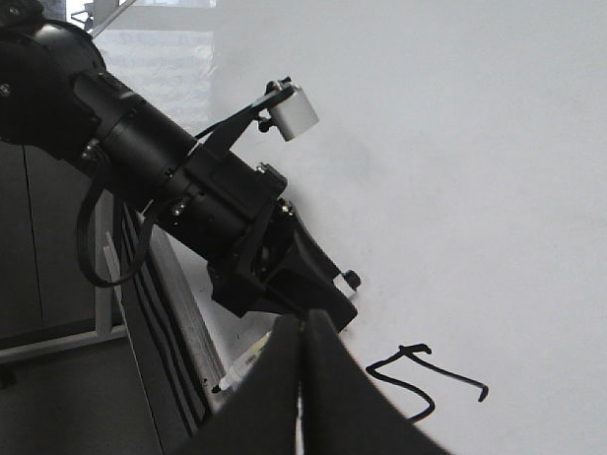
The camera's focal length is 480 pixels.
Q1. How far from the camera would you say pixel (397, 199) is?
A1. 35.7 cm, roughly.

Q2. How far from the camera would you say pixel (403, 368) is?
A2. 30.3 cm, roughly.

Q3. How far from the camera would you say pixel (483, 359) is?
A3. 28.3 cm, roughly.

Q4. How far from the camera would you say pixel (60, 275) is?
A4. 113.4 cm, roughly.

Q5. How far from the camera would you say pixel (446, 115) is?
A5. 36.7 cm, roughly.

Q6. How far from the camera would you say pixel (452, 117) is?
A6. 36.4 cm, roughly.

